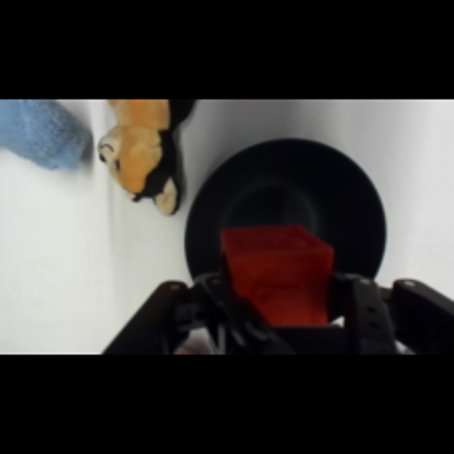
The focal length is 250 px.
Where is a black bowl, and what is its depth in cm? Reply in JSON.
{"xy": [315, 187], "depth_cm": 25.1}
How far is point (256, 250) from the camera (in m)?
0.127
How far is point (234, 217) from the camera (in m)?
0.267
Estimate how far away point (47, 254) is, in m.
0.277
